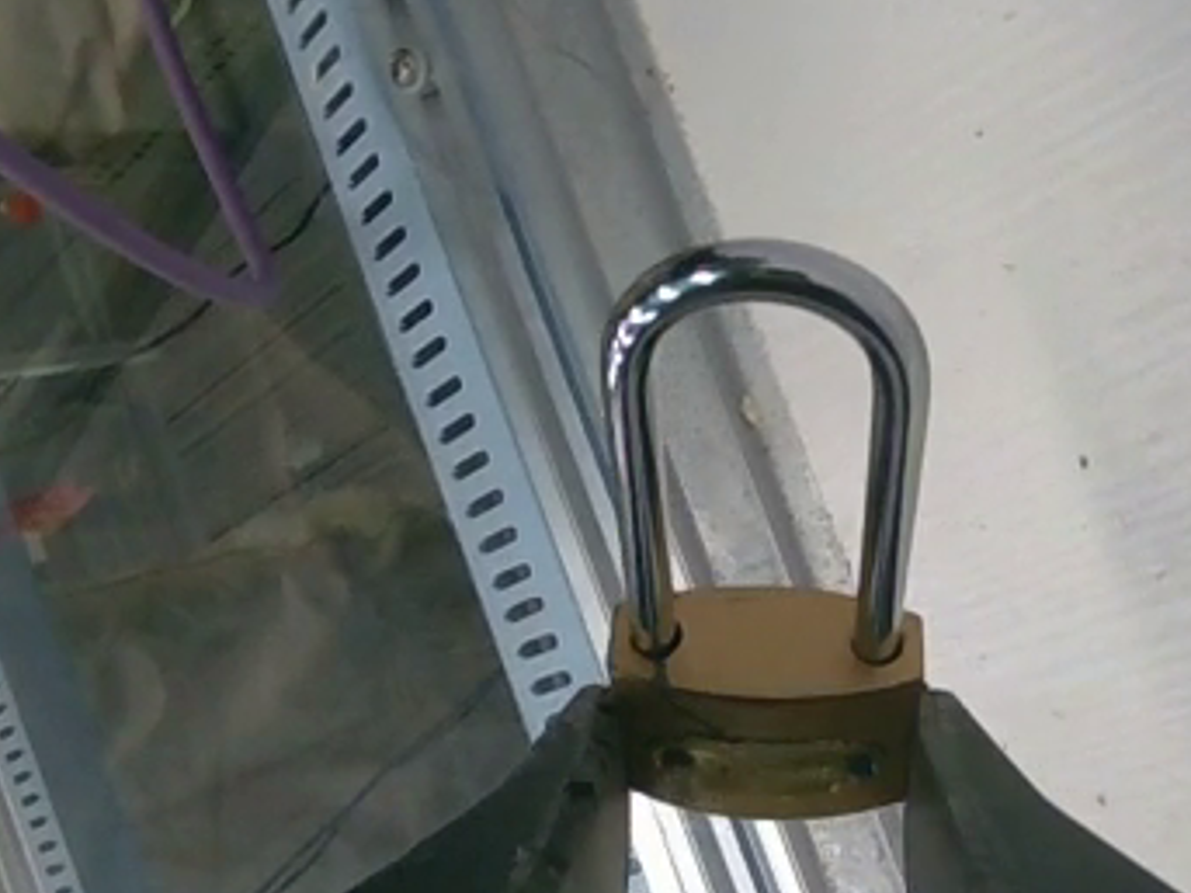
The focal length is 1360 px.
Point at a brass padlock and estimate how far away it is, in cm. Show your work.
Pixel: (769, 700)
Opposite edges: (619, 531), (908, 531)
Span in pixels = 908 - 619 = 289 px
Physical span ~ 2.6 cm
Distance from the camera = focal length * physical span / span in pixels = 1360 * 2.6 / 289 = 12.2 cm
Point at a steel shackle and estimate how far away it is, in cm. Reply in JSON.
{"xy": [730, 272], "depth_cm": 10.9}
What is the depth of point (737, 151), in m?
0.300
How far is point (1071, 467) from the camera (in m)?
0.268
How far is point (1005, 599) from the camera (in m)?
0.283
